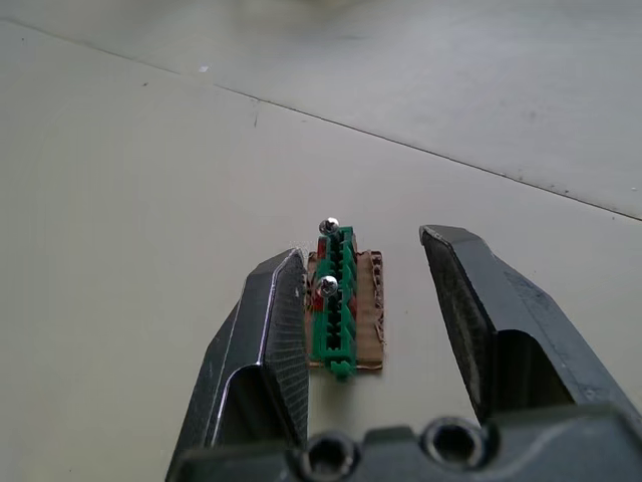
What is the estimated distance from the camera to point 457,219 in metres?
0.146

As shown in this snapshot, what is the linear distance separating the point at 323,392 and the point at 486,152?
0.114 metres

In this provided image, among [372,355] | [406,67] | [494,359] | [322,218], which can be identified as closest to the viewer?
[494,359]

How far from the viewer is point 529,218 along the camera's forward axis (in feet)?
0.467

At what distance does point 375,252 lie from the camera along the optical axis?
136mm

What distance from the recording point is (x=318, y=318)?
12.2 centimetres

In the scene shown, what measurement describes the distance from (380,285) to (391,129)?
80mm

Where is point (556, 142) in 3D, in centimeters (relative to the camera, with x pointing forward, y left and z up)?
(15.8, -9.6, 3.9)

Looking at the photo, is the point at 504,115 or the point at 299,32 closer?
the point at 504,115

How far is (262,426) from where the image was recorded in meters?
0.066

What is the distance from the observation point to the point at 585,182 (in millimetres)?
147

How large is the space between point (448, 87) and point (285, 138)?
8.1 centimetres

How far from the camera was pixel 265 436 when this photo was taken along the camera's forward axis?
6.7 cm

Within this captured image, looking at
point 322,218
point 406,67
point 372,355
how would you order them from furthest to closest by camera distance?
point 406,67 > point 322,218 > point 372,355

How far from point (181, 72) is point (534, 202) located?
194mm

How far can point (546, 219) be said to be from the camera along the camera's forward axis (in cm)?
14.1

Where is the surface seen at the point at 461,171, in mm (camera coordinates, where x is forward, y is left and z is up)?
(158, -57, 27)

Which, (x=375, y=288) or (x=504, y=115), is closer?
(x=375, y=288)

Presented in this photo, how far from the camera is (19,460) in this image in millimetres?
120

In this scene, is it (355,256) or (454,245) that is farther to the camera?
(355,256)

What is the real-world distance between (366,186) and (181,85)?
0.127 m

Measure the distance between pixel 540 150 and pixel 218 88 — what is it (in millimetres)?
159

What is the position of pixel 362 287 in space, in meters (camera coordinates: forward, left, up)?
(0.129, -0.014, -0.016)
